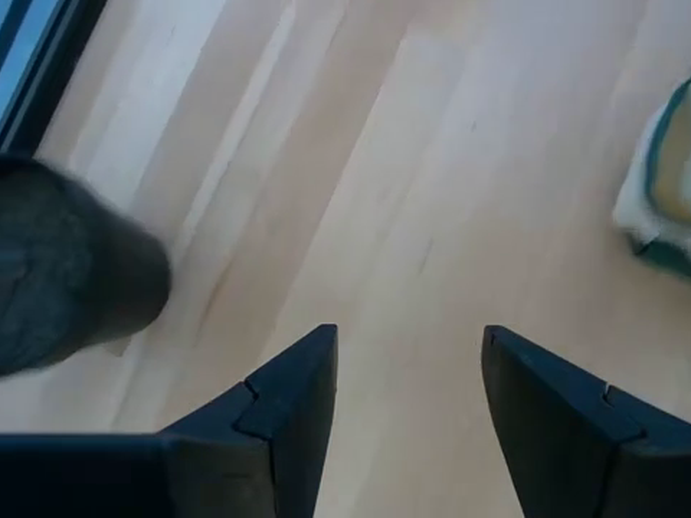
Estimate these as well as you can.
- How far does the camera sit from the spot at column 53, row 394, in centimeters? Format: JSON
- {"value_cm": 34.2}
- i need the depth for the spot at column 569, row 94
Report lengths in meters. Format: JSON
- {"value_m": 0.288}
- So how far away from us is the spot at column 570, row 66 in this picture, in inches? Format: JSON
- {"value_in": 11.4}
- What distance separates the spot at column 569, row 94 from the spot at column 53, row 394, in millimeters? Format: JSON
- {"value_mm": 410}
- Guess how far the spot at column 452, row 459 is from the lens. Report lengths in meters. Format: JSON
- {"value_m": 0.275}
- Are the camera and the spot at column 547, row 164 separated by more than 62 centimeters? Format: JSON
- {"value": false}
